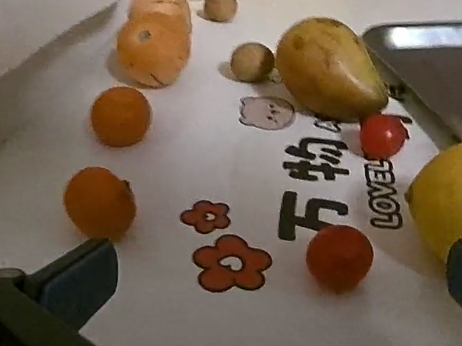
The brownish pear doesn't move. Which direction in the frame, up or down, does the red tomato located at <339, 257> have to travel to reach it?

up

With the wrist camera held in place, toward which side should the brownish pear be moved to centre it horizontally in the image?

left

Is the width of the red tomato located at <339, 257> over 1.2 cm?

Yes.

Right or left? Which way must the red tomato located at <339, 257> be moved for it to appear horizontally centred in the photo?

left

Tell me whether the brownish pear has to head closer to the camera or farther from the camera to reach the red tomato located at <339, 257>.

closer

